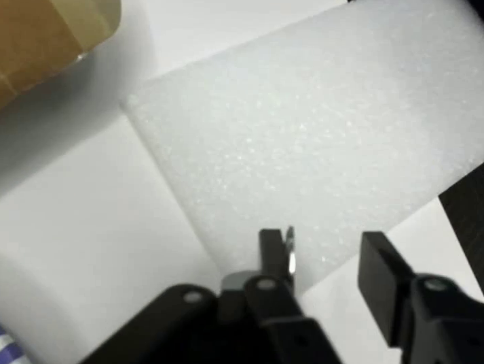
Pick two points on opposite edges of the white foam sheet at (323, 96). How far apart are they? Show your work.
True span ≈ 11.6 cm
Opposite edges: (280, 30), (403, 217)
Span in pixels = √((403 − 280)² + (217 − 30)²) = 224 px
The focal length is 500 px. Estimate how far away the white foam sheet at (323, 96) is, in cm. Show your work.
Distance = focal length × true span ÷ span in pixels = 500 × 11.6 ÷ 224 = 25.9 cm
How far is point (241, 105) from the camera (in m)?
0.24
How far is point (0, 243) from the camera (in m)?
0.19
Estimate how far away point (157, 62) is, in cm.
24.2
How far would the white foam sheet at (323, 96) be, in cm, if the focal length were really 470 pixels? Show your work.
Distance = focal length × true span ÷ span in pixels = 470 × 11.6 ÷ 224 = 24.3 cm
